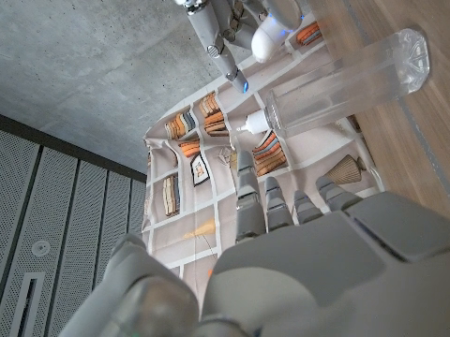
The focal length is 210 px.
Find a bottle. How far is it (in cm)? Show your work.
Location: (379, 74)
Opposite edges: (324, 66), (346, 116)
Apparent size = sqrt((346 - 324)^2 + (116 - 66)^2) = 55 px
Real size ≈ 6.8 cm
Distance = focal length * real size / apparent size = 210 * 6.8 / 55 = 26.0 cm
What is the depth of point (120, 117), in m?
1.218
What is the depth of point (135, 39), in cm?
86.3
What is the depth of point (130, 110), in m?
1.188
